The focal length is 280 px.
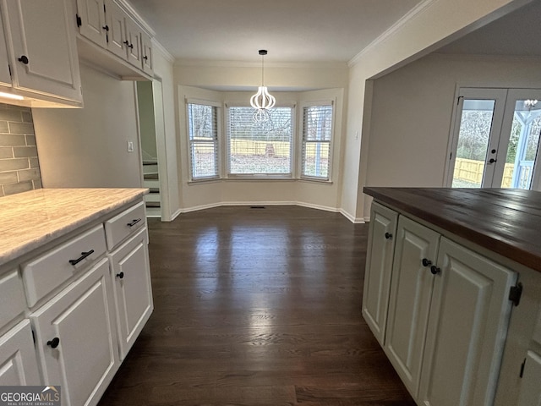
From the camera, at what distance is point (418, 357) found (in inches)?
50.4

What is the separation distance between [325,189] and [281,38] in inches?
107

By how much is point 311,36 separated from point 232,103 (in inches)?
86.9

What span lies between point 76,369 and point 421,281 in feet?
4.86

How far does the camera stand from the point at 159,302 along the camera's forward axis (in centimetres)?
225

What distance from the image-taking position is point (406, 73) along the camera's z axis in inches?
167

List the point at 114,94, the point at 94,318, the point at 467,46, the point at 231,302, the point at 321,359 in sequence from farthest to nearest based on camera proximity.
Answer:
the point at 467,46
the point at 114,94
the point at 231,302
the point at 321,359
the point at 94,318

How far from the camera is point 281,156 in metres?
5.64

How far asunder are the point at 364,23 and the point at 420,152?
2.27 m

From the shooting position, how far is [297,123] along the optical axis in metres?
5.47

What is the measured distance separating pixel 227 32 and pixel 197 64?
55.5 inches

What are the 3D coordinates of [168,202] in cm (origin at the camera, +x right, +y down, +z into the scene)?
(-161, -1, 444)

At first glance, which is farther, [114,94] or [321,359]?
[114,94]

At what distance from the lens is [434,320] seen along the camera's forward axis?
118 centimetres

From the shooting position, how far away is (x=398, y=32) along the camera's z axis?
3.09m

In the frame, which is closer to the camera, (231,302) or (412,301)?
(412,301)

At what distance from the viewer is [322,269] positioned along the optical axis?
113 inches

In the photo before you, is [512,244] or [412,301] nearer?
[512,244]

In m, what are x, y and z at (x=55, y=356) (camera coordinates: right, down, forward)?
(-0.75, 0.54, 0.98)

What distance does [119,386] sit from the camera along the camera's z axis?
1486 millimetres

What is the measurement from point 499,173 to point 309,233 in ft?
10.8

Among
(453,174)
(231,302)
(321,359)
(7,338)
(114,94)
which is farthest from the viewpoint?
(453,174)

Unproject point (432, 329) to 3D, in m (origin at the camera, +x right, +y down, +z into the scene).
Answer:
(0.68, 0.53, 1.19)
